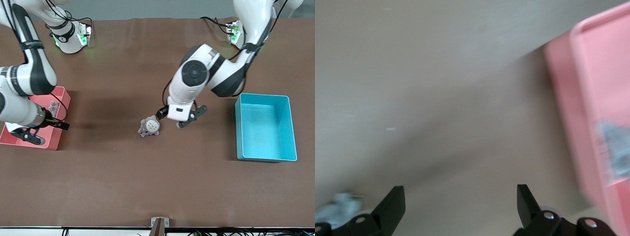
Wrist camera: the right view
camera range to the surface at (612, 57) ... 12.3 inches
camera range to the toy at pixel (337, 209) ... 13.7 inches
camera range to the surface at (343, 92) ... 12.0 inches
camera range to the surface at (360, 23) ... 11.1 inches
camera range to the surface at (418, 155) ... 13.4 inches
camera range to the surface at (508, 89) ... 12.5 inches
